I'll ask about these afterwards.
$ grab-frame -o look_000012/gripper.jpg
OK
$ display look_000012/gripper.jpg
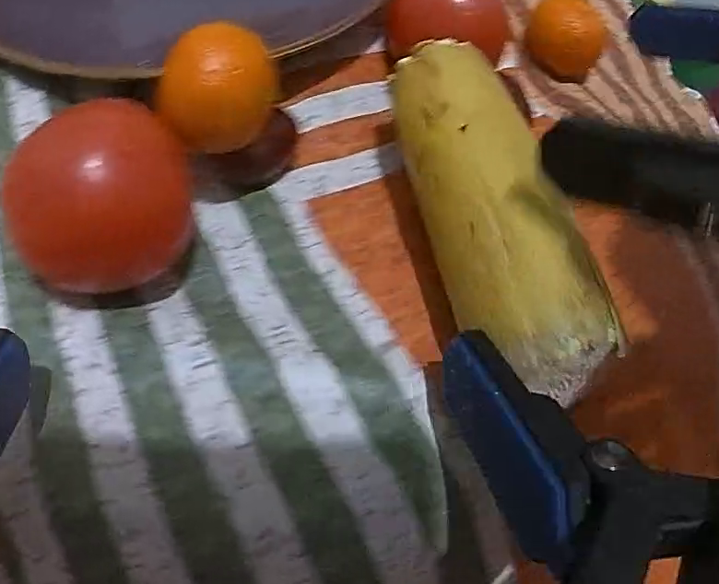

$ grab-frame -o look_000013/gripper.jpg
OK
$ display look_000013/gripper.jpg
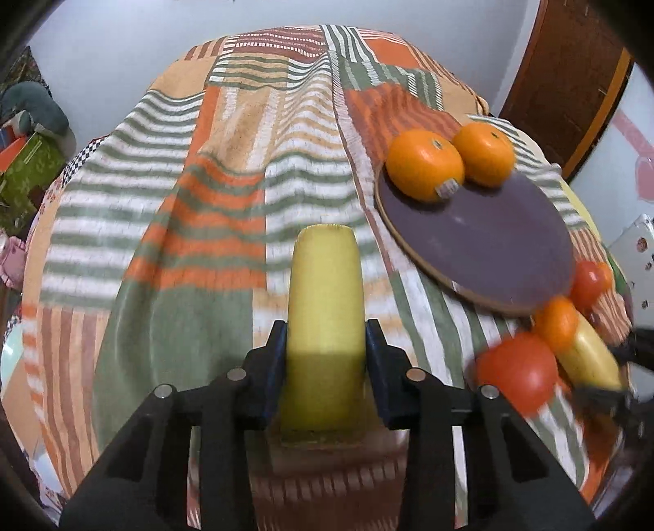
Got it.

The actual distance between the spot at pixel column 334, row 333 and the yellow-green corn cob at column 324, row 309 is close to 1.2 cm.
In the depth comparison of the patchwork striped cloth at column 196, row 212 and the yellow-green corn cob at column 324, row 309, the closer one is the yellow-green corn cob.
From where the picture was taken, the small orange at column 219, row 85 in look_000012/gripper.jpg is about 12.6 cm away.
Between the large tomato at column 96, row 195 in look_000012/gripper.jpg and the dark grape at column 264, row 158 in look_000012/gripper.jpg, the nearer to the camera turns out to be the large tomato.
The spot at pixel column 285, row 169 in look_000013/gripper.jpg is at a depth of 18.6 cm.
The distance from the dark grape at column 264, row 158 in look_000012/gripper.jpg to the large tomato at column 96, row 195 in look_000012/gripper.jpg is 5.8 cm.
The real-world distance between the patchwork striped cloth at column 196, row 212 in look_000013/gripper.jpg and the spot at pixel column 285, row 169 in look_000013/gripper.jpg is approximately 7.6 cm.
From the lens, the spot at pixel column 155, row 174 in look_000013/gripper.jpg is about 18.1 cm away.
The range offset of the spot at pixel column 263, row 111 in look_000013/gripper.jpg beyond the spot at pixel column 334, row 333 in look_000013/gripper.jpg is 14.8 cm.
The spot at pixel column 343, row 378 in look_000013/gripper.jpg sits 9.3 cm from the camera.
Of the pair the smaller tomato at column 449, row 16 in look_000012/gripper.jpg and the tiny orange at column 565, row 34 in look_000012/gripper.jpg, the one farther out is the tiny orange.
